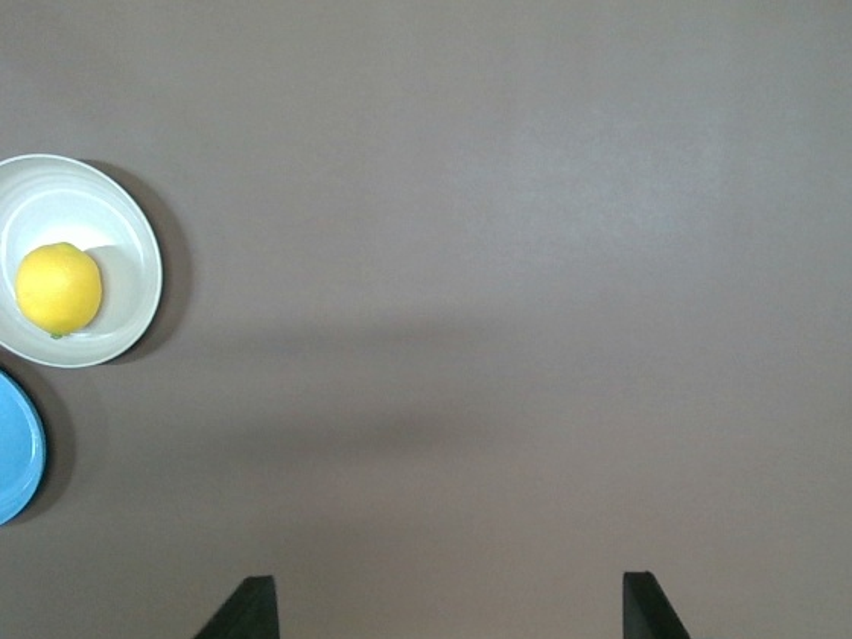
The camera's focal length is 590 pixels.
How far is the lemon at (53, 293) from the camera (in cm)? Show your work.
Actual span: about 7.5 cm
Endpoints: (28, 319), (90, 256)
Span in pixels = sqrt((90 - 28)^2 + (319 - 256)^2) = 88 px
Distance = focal length * actual span / span in pixels = 590 * 7.5 / 88 = 50.3 cm
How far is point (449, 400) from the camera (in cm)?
58.3
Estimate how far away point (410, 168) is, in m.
0.547
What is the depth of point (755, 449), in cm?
58.6
